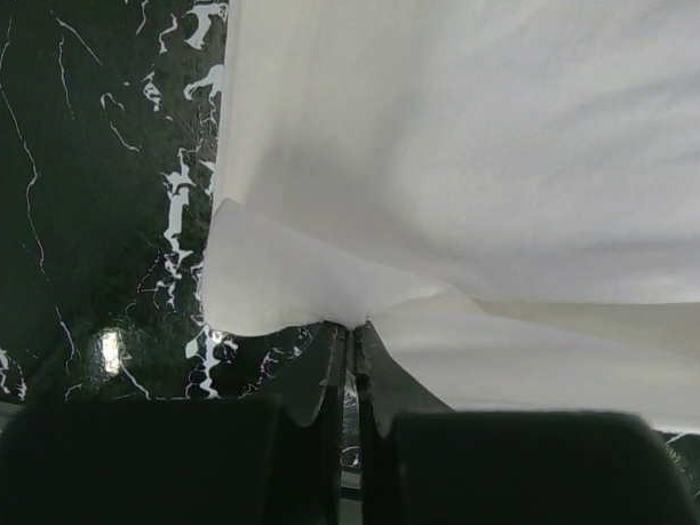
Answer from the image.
What's the straight distance from pixel 539,445 over to pixel 447,138? Use cm. Answer in a sentence.
Measured point to point, pixel 539,445 and pixel 447,138 are 14.9 centimetres apart.
distance camera pixel 55,327
Use cm. Tell me briefly.
Measured from the camera, pixel 55,327 is 23.9 centimetres away.
camera to pixel 445,94 distance pls
Use cm. Tell me briefly.
The image puts pixel 445,94 at a depth of 15.7 centimetres.
